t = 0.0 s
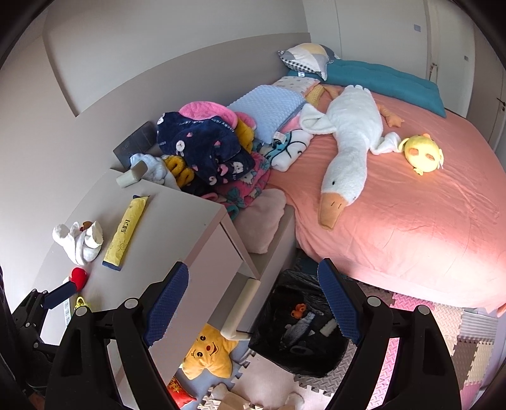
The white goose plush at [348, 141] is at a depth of 24 inches.
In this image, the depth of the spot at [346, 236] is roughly 24 inches.
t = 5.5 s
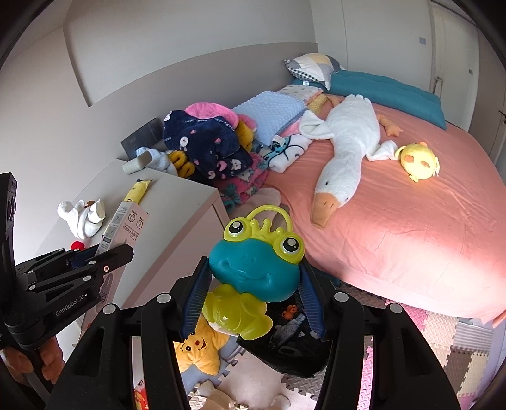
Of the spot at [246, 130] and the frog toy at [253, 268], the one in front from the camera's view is the frog toy at [253, 268].
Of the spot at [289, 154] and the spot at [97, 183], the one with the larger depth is the spot at [289, 154].
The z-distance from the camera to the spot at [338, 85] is 48 inches.
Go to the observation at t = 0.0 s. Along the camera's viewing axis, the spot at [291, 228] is 27 inches out.
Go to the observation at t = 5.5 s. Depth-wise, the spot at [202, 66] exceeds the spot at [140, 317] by 24 inches.
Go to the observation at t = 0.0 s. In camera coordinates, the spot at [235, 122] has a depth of 21 inches.
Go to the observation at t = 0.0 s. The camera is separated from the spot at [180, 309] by 10 inches.
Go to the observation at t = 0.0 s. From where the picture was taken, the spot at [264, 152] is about 27 inches away.
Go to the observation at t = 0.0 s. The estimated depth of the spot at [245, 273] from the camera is 20 inches.
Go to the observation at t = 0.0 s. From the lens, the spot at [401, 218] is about 20 inches away.
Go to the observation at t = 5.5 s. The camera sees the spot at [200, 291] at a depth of 4 inches.
